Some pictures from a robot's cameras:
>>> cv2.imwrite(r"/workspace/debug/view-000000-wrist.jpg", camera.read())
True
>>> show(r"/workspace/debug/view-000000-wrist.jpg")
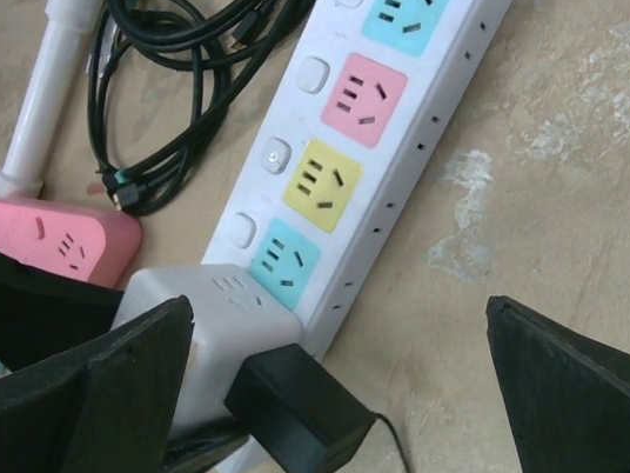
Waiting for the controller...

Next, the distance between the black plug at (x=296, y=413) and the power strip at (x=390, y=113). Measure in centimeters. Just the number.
12.4
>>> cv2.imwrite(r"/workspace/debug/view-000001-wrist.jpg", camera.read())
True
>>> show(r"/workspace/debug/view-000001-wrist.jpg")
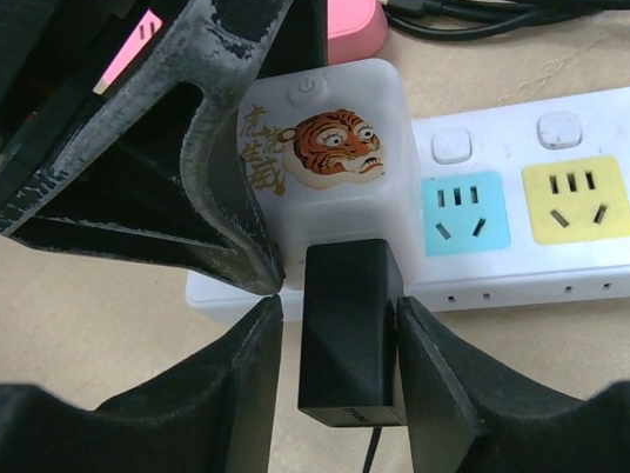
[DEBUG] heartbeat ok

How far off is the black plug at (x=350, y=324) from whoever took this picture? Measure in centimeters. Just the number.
13.8
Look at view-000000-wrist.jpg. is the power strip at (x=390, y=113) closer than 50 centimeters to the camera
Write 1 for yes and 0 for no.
1
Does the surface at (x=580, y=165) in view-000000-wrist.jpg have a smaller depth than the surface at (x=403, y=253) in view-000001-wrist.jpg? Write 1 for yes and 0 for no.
0
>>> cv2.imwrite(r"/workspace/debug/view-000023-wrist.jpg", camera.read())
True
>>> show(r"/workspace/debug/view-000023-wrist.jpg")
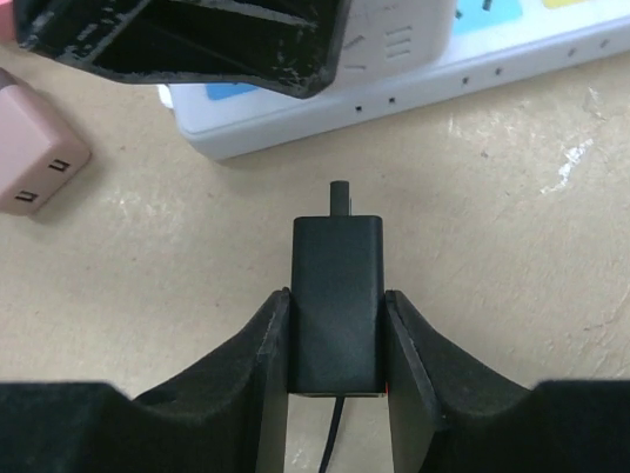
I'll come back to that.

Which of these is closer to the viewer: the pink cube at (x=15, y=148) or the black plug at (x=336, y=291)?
black plug
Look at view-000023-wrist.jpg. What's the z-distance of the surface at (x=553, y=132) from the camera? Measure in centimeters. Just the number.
20.1
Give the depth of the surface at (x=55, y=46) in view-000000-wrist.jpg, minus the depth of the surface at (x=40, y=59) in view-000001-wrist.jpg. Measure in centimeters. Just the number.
27.5
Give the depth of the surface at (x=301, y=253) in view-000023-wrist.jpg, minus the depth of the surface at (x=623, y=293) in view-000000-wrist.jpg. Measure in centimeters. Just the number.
-4.2
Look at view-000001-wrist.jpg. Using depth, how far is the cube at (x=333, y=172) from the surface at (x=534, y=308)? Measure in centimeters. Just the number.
12.0
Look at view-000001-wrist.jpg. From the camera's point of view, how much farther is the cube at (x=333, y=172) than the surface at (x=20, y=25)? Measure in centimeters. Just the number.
5.3
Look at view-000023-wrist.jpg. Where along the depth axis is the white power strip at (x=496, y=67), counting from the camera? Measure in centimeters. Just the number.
18.2
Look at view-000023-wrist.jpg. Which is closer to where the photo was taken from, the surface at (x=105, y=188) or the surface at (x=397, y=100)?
surface at (x=397, y=100)
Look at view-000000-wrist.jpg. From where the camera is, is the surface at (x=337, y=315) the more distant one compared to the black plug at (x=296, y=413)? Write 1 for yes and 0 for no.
1
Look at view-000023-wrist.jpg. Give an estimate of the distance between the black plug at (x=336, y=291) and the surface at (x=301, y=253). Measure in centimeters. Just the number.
1.5
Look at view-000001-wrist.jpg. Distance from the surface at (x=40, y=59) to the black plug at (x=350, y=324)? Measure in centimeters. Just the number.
9.4
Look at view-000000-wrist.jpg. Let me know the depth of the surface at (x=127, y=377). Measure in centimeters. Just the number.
10.7
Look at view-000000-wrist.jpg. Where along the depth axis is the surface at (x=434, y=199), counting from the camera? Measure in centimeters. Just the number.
23.0
